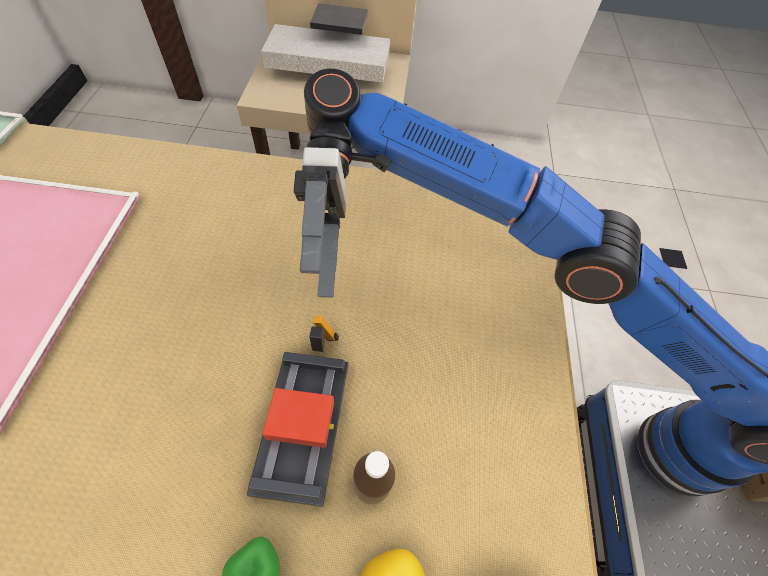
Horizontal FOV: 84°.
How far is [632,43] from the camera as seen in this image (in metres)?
2.862

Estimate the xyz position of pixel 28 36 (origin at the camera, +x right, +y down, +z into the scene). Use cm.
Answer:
(-163.3, -115.5, 196.5)

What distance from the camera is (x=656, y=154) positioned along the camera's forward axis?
7.391 ft

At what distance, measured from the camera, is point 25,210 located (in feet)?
2.818

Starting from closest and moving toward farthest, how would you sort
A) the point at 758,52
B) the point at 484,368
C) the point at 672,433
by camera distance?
the point at 484,368 < the point at 672,433 < the point at 758,52

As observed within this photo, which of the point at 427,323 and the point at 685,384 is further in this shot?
the point at 685,384

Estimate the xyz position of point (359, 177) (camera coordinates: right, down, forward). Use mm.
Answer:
(-56, -253, 980)

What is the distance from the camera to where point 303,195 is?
62.8 centimetres

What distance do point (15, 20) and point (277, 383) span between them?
2.313 m

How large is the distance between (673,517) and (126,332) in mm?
1313

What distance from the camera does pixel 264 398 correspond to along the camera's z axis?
0.695m

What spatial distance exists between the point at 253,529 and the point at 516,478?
1.282 feet

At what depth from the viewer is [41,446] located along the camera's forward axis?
0.636m

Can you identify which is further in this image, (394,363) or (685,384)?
(685,384)

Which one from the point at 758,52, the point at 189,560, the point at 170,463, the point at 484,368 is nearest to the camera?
the point at 189,560

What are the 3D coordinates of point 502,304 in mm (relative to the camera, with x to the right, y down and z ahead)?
(227, 32, 820)

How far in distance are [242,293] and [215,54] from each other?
1.805 m

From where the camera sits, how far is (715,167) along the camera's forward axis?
2225 millimetres

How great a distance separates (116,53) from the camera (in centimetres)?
213.6

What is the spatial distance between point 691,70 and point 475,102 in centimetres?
168.2

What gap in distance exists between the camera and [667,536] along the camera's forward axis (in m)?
1.046

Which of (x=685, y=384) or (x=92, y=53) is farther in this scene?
(x=92, y=53)

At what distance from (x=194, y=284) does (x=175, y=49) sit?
5.841ft
